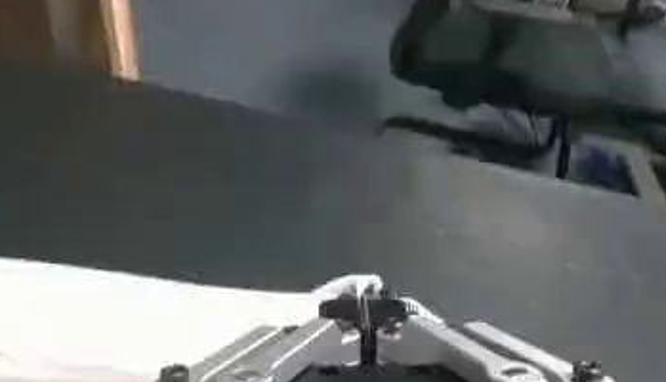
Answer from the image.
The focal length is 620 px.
**Question:** What's the distance from my viewpoint to the spot at pixel 409,180 in m? Reply in plain English.
**Answer:** Close to 0.450 meters.

**Question:** How far is the spot at pixel 6,178 from me, looking through this camera in m? Reply in plain English.
**Answer:** 0.409 meters from the camera.

**Question:** Estimate the distance between the camera and the spot at pixel 249,67. Measure in m. Reply in plain English.
**Answer:** Its depth is about 2.453 meters.

**Question:** depth of the spot at pixel 644,149
Measure in m. Reply in plain English.
**Answer:** The spot at pixel 644,149 sits about 2.169 meters away.

**Question:** How much distance separates the camera from the spot at pixel 2,354 in m? Reply in plain English.
**Answer:** Maybe 0.284 meters.

**Question:** If you stretched a string from the spot at pixel 249,67 straight to the spot at pixel 409,180, how long would it be in m? Reply in plain English.
**Answer:** I get 2.096 meters.

